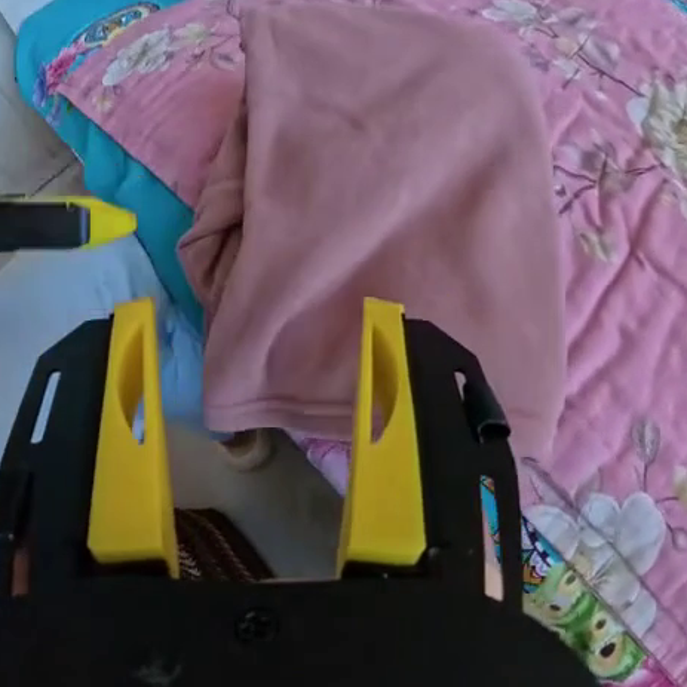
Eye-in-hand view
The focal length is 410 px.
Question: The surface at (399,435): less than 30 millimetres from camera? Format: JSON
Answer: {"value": false}

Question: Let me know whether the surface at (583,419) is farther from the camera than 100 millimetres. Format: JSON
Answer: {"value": true}

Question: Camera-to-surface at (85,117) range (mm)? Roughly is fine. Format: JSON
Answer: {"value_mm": 405}

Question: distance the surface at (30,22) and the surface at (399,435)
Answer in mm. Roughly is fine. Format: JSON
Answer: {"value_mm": 1079}

